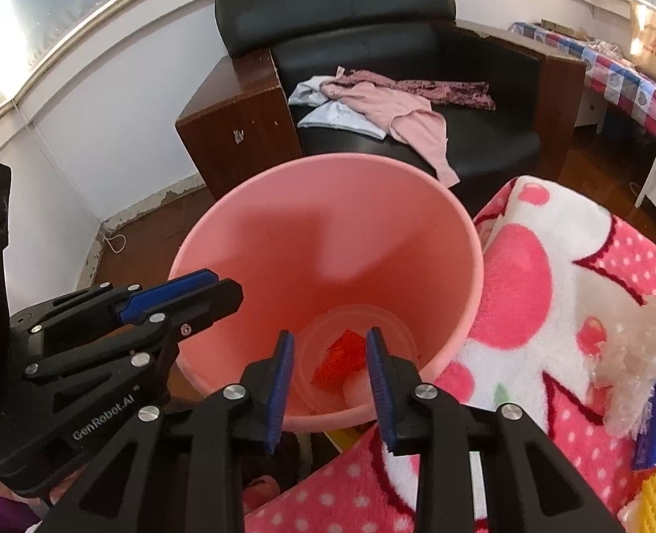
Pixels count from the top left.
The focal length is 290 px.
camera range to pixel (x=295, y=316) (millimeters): 361
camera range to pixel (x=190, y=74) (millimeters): 859
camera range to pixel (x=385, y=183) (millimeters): 239
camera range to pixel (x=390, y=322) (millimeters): 344
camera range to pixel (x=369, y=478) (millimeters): 119
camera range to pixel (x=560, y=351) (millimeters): 136
